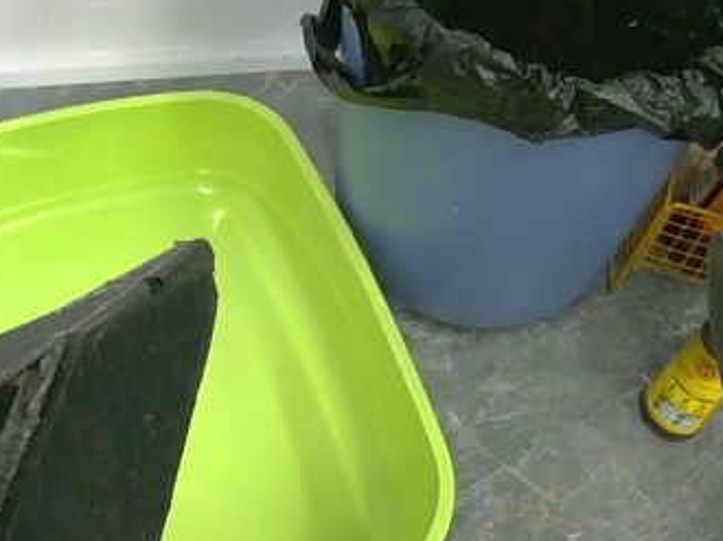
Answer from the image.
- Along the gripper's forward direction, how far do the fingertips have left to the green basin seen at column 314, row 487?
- 9.6 cm
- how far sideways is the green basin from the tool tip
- 9.1 cm left
